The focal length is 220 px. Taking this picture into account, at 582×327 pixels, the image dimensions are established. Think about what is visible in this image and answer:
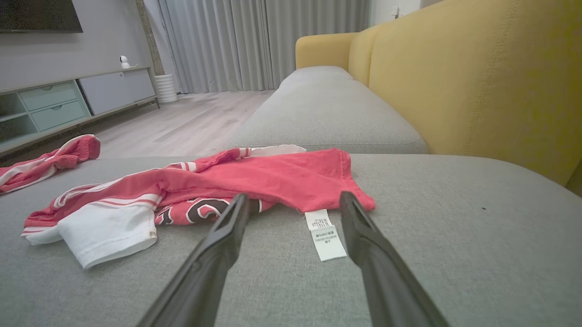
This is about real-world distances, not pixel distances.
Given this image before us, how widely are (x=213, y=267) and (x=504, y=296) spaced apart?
0.222m

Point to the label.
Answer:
[327, 234]

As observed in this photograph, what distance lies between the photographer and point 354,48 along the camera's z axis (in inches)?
79.84

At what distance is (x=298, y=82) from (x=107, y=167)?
117.2 cm

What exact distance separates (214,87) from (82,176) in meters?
3.782

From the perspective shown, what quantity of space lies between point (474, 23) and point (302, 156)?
496 millimetres

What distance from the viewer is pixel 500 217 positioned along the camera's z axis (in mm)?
240

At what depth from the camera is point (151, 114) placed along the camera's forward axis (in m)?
2.574

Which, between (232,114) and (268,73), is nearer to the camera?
(232,114)

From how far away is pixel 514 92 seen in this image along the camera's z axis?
0.420 m

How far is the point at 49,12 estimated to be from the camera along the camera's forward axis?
1.742 meters

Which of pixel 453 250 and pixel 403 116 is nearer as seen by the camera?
pixel 453 250

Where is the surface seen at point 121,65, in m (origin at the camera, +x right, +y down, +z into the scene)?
(-2.006, -1.374, 2.571)

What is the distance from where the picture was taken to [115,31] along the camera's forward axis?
247.0 centimetres

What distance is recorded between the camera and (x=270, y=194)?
247mm

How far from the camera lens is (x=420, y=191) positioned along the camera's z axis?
11.34 inches

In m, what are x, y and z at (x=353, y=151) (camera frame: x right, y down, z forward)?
(0.159, -0.076, 0.567)

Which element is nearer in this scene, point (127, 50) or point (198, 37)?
point (127, 50)
